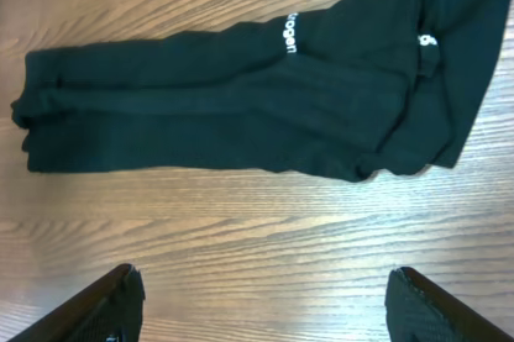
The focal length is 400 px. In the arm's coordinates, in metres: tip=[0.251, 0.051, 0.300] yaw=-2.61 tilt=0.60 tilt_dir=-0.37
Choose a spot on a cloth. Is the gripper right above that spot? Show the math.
Cloth: at (339, 99)
Spot straight below the gripper: (392, 186)
Offset right in the picture ~ -0.040 m
Offset up in the picture ~ 0.079 m
Picture right, in the arm's axes = (cos(yaw), sin(yaw)) = (cos(-2.61), sin(-2.61)) = (-0.862, -0.507)
Picture up, in the arm's axes = (-sin(yaw), cos(yaw)) = (0.507, -0.862)
Move = offset right * picture right + offset up * picture up = -0.040 * (-0.862, -0.507) + 0.079 * (0.507, -0.862) = (0.075, -0.048) m
Target = tip + move = (0.251, 0.051) + (0.075, -0.048) = (0.326, 0.003) m
Length of the move = sqrt(0.075**2 + (-0.048)**2) = 0.089 m
Lined up (within 0.02 m)? 0.089 >= 0.02, so no
